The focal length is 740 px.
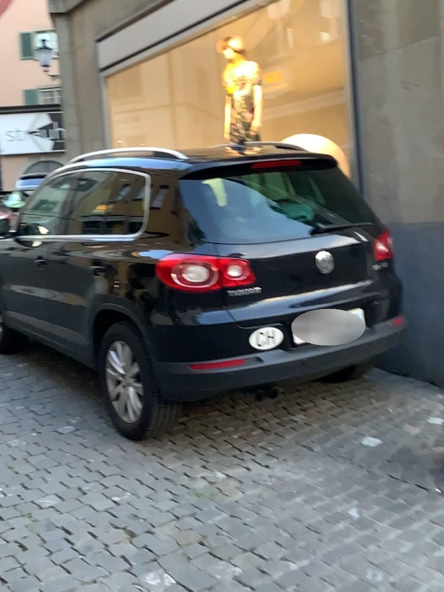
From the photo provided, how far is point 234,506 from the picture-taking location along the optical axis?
336cm

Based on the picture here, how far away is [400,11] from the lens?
4807 mm

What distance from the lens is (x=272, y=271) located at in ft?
12.9

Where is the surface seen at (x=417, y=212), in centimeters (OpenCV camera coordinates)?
(131, -56, 487)

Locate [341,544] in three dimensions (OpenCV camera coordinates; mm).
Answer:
(477, 985, 3019)

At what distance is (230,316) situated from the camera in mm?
3788

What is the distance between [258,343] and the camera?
385cm

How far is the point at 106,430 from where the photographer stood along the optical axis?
4.37m

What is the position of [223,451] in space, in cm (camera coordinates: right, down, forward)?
(1, 82, 401)

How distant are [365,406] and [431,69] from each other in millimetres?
2162

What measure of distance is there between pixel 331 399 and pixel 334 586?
207 centimetres

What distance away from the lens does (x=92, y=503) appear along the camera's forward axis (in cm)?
342

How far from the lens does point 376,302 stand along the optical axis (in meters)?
4.25

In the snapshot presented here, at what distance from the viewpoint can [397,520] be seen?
322 centimetres

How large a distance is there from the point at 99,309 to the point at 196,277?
3.28 ft
